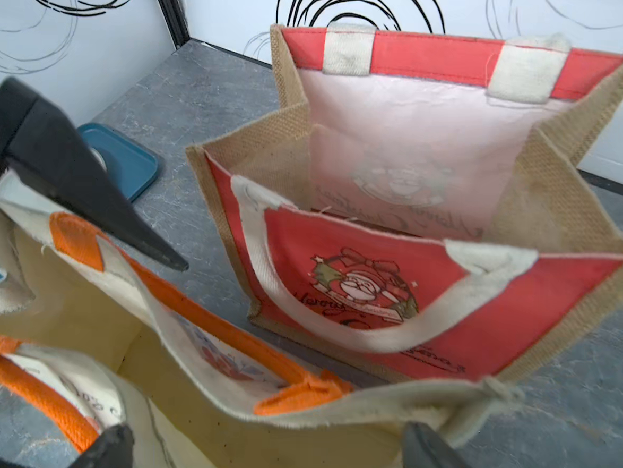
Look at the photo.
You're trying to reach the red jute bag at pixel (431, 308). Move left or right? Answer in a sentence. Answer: It's right for the red jute bag at pixel (431, 308).
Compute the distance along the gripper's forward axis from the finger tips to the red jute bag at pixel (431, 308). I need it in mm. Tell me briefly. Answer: 118 millimetres ahead.
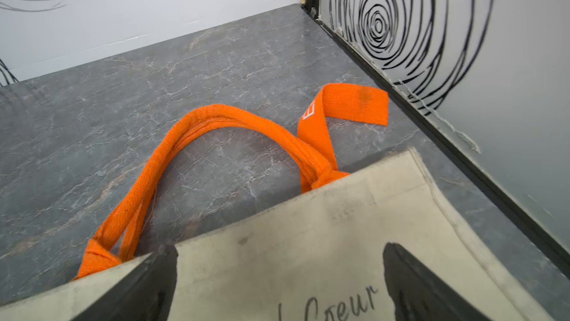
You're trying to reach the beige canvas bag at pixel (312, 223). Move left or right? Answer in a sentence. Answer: It's right for the beige canvas bag at pixel (312, 223).
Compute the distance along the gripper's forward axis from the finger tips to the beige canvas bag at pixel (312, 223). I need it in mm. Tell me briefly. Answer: 54 millimetres ahead.
